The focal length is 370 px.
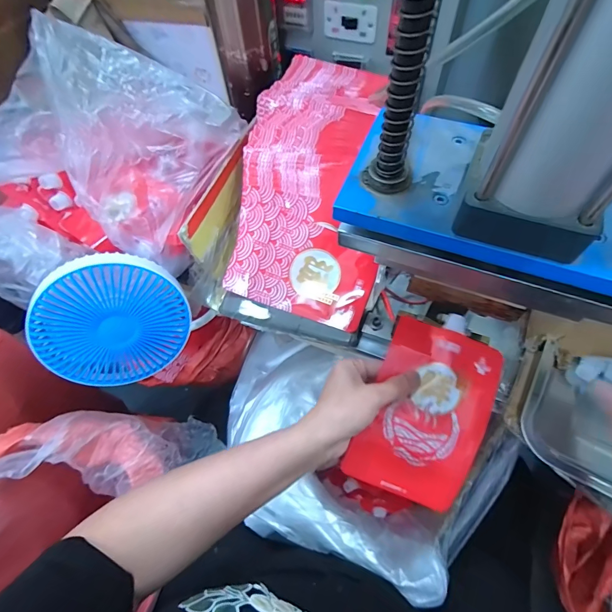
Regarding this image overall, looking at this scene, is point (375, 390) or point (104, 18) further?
point (104, 18)

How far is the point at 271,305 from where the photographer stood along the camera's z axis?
452mm

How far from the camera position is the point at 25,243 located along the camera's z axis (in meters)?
0.445

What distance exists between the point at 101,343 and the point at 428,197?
379 millimetres

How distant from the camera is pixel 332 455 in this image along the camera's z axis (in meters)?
0.332

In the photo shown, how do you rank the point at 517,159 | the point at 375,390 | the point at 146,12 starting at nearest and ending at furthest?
the point at 517,159 → the point at 375,390 → the point at 146,12

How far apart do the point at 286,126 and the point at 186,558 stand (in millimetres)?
488

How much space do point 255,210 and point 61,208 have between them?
29.1 centimetres

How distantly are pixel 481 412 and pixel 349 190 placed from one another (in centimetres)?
25.9

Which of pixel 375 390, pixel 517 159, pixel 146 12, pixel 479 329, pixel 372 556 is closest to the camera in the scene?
pixel 517 159

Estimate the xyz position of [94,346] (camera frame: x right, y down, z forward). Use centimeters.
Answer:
(-24.6, 4.8, 42.6)

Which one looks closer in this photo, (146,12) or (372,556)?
(372,556)

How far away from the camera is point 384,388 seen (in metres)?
0.339

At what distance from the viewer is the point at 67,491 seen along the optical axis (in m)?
0.557

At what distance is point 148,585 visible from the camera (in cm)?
29.4

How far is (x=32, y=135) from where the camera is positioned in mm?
436

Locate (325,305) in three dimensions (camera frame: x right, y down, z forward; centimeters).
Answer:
(2.4, -0.1, 44.8)

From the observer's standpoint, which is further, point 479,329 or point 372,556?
point 479,329

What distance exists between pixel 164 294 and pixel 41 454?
224 mm

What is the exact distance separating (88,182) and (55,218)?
17.2 cm

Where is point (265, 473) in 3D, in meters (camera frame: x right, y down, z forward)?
(-0.034, 0.141, 0.306)

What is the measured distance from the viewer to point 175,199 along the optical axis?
44.3 cm

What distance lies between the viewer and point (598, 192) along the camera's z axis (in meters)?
0.189
